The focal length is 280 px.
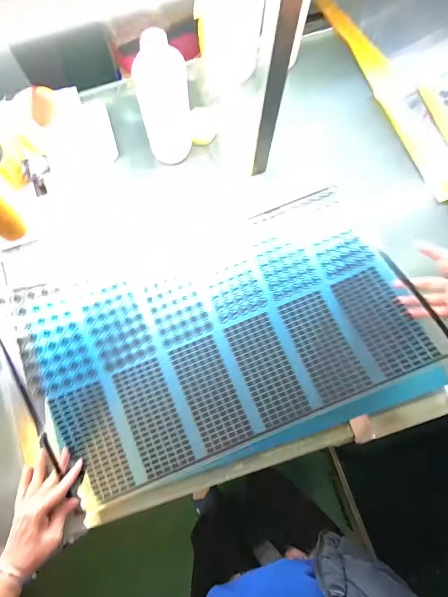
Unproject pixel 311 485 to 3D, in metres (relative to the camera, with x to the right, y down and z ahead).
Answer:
(0.383, 0.830, 1.145)

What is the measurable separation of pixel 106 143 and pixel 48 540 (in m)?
0.658

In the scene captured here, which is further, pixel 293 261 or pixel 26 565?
pixel 293 261

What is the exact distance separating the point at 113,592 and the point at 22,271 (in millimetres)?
1327

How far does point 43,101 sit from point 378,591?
0.811m

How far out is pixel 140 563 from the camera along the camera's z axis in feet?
3.361

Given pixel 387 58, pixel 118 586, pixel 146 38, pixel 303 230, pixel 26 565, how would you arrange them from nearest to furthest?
pixel 26 565 < pixel 146 38 < pixel 303 230 < pixel 387 58 < pixel 118 586

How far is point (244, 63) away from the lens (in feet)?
2.009

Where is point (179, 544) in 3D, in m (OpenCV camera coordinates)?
(-0.199, 1.119, 1.112)

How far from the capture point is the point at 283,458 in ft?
1.370

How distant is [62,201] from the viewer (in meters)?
0.540

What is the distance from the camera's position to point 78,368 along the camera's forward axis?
0.428m

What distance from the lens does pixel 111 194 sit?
56.2 centimetres

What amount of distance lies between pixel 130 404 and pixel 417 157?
69.5cm

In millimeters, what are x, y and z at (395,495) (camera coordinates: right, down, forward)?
(432, 504, 666)

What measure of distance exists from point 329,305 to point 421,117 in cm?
42.3

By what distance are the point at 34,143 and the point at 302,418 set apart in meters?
0.636

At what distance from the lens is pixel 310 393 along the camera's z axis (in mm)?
437

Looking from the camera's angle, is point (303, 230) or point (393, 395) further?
point (303, 230)

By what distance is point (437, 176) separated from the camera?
23.23 inches

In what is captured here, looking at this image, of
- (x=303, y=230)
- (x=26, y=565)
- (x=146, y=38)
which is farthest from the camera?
(x=303, y=230)

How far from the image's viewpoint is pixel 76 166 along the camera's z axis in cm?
54.3

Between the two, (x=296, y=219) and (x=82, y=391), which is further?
(x=296, y=219)
